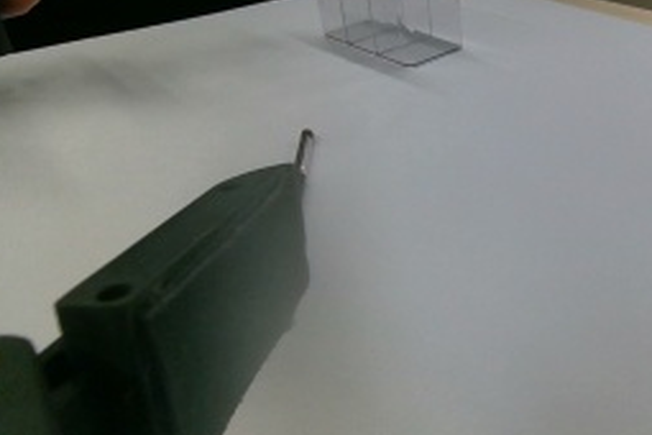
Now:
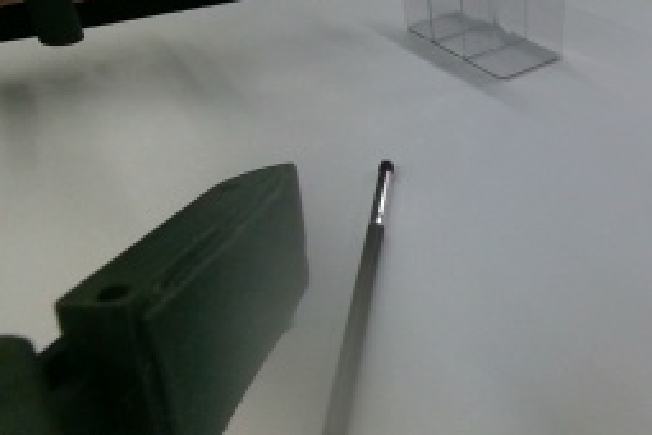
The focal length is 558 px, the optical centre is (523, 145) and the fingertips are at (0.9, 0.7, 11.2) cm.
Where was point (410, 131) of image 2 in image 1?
[330, 114]
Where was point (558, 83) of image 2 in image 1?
[463, 68]
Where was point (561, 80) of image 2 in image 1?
[465, 66]
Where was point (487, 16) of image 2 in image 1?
[393, 19]
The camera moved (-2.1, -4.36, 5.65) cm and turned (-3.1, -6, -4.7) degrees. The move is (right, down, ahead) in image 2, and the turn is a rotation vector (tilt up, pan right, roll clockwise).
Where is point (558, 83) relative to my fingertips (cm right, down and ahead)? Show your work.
In image 1: (463, 68)
Lens distortion: small
Corrected for the turn = (463, 68) rotated by (3.1, 6, 4.7) degrees = (529, 35)
Parallax in y = 35 - 83 = -48 px
Pixels from centre = 35 - 145 = -110 px
Depth = (focal length × move down - pixels from centre × move ahead) / parallax = (558 × (-4.36) - (-110) × 5.65) / (-48) = (-2432.88 - (-621.5)) / (-48) = -1811.38 / (-48) = 37.7 cm
Right of the camera = (x - centre x) × depth / focal length = (558 - 523) × 37.7 / 558 = 2.4 cm
Down from the camera = (y - centre y) × depth / focal length = (83 - 145) × 37.7 / 558 = -4.2 cm
Offset = (right, down, depth) - fingertips = (2.4, -4.2, 37.7) - (0.9, 0.7, 11.2) = (1.5, -4.9, 26.5) cm
Would the fingertips close on that exact spot? no
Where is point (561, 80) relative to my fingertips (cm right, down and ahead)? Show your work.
In image 1: (465, 66)
Lens distortion: small
Corrected for the turn = (465, 66) rotated by (3.1, 6, 4.7) degrees = (531, 33)
Parallax in y = 33 - 80 = -47 px
Pixels from centre = 33 - 145 = -112 px
Depth = (focal length × move down - pixels from centre × move ahead) / parallax = (558 × (-4.36) - (-112) × 5.65) / (-47) = (-2432.88 - (-632.8)) / (-47) = -1800.08 / (-47) = 38.3 cm
Right of the camera = (x - centre x) × depth / focal length = (561 - 523) × 38.3 / 558 = 2.6 cm
Down from the camera = (y - centre y) × depth / focal length = (80 - 145) × 38.3 / 558 = -4.5 cm
Offset = (right, down, depth) - fingertips = (2.6, -4.5, 38.3) - (0.9, 0.7, 11.2) = (1.7, -5.2, 27.1) cm
Would the fingertips close on that exact spot? no
